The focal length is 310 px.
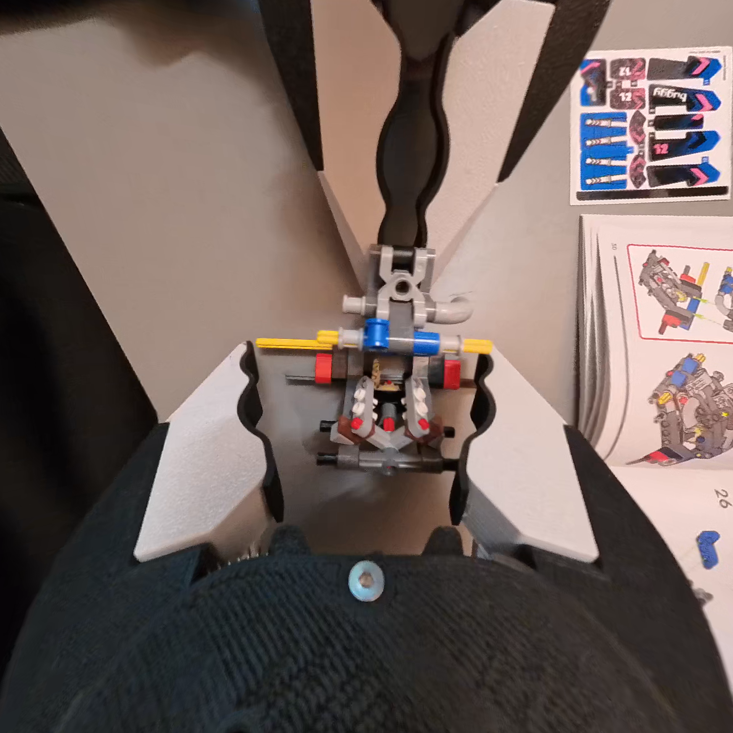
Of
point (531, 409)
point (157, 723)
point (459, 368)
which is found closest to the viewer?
point (157, 723)

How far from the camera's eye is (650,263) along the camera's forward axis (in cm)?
15.9

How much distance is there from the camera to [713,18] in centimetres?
16.1

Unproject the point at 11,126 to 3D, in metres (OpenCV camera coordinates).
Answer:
(-0.188, -0.127, 0.163)

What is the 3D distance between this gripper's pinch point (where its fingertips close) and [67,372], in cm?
17.3

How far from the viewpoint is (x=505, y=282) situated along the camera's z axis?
0.167 meters

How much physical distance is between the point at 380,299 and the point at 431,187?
0.045 m

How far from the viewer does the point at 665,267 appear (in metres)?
0.158

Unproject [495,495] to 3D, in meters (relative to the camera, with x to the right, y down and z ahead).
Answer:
(0.028, 0.028, 0.067)

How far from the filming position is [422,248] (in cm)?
11.9

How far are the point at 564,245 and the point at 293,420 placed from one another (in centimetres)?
17.6

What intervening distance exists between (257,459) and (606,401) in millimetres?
162

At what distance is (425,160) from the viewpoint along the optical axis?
165 mm

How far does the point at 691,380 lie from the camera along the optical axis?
147 mm

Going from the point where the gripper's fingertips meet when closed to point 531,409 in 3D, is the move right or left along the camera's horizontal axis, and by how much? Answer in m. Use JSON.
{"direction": "right", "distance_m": 0.048}

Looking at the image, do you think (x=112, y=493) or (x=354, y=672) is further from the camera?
(x=112, y=493)

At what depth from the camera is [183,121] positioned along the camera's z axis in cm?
16.3

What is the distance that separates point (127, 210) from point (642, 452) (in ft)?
0.971

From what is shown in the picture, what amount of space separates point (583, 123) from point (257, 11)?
18.2 centimetres

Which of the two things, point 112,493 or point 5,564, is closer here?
point 112,493

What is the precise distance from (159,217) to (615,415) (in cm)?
25.5

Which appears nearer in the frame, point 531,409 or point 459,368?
point 531,409

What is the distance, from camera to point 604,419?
0.150m

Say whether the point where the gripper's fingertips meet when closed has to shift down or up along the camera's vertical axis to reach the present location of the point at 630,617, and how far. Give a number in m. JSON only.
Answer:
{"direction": "down", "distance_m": 0.054}

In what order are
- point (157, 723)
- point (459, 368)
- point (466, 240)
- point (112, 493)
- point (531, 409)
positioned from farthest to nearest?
1. point (466, 240)
2. point (459, 368)
3. point (531, 409)
4. point (112, 493)
5. point (157, 723)

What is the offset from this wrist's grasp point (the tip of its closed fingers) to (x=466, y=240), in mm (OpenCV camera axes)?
(54, -54, 14)

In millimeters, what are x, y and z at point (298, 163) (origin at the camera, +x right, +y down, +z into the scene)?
(-36, -108, 165)
